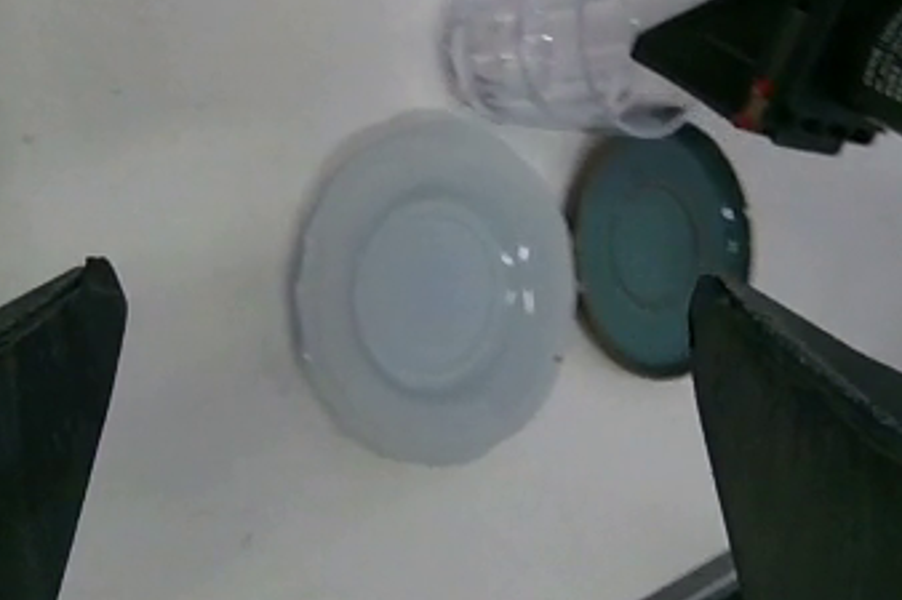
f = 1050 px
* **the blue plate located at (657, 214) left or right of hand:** right
